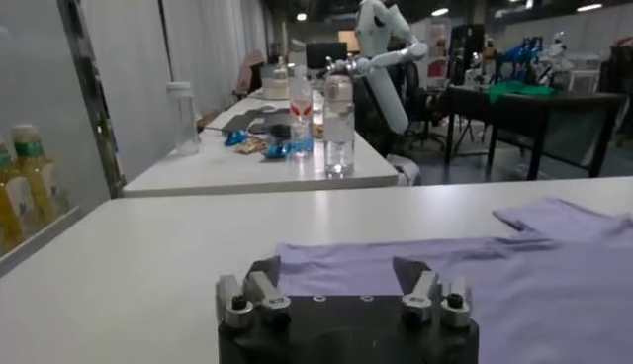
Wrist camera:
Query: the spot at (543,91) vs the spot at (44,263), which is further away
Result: The spot at (543,91)
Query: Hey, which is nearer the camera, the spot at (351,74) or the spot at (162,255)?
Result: The spot at (162,255)
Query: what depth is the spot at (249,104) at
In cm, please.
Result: 206.6 cm
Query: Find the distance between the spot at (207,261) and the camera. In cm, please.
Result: 41.7 cm
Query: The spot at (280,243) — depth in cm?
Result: 45.2 cm
